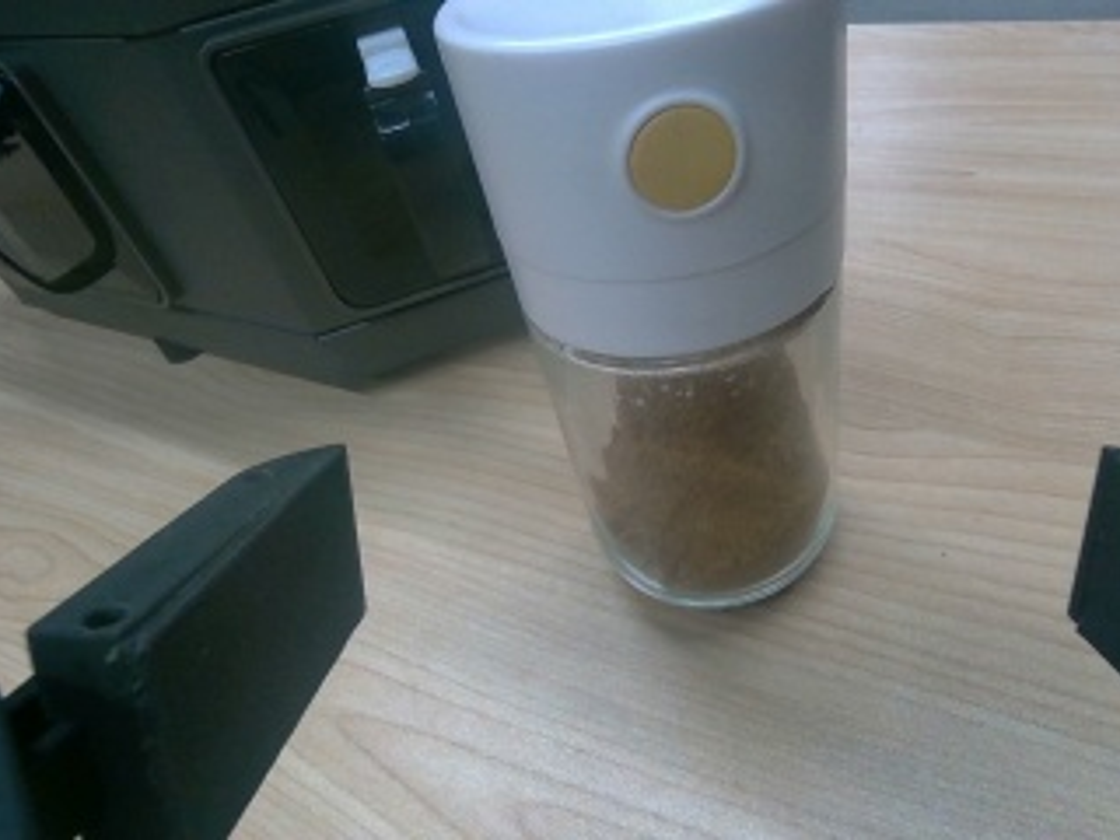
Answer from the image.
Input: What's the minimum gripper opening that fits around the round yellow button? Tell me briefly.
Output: The round yellow button is roughly 1.4 centimetres across.
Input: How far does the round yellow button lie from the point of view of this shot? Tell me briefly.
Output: The round yellow button has a depth from the camera of 9.6 centimetres.
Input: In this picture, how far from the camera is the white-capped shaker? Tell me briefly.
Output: Along the camera's viewing axis, the white-capped shaker is 11.0 centimetres out.
